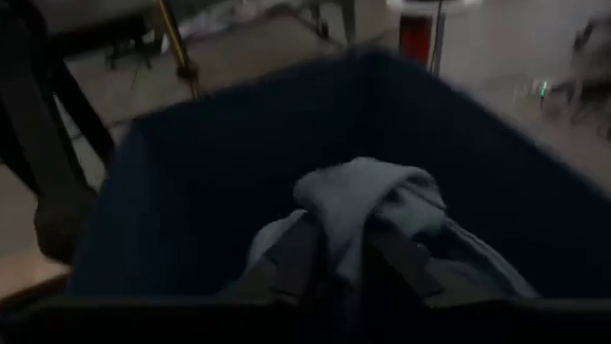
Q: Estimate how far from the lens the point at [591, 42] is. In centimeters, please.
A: The point at [591, 42] sits about 198.5 centimetres away.
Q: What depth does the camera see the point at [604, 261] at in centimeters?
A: The camera is 19.4 centimetres from the point at [604, 261].
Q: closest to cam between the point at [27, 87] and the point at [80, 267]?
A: I'd say the point at [80, 267].
